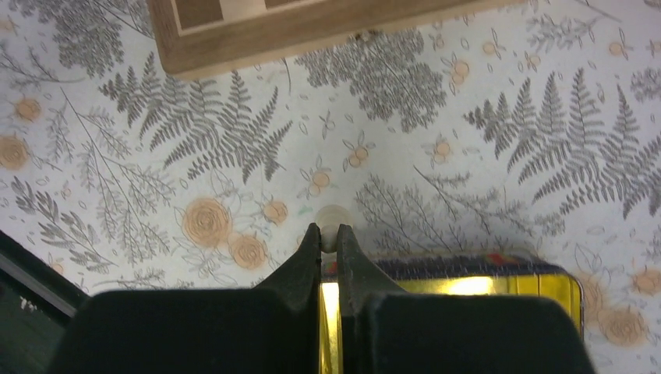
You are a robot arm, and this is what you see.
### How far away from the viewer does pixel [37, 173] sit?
27.6 cm

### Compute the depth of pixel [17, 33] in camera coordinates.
26.9 cm

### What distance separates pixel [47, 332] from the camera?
28.4 cm

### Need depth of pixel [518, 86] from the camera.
24.5 cm

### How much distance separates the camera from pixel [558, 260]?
25.3 cm

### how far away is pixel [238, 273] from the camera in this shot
27.1 cm

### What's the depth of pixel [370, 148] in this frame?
25.6 cm

